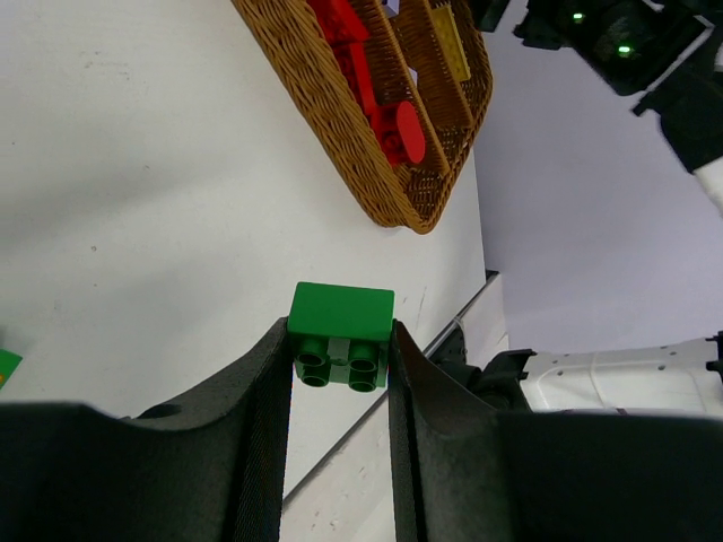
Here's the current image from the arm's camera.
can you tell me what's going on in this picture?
a gripper is holding a toy block above a white table, with a divided wicker container of colorful pieces nearby and parts of robot arms off to the right.
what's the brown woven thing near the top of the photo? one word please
basket
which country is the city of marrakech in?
marrakech is in morocco.
Estimate how far the green brick at x=340, y=322 lies from the spot at x=157, y=280 in the physical scene.
0.219 meters
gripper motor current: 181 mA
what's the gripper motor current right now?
the gripper motor current is 181 mA.
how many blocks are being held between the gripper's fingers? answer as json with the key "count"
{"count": 1}
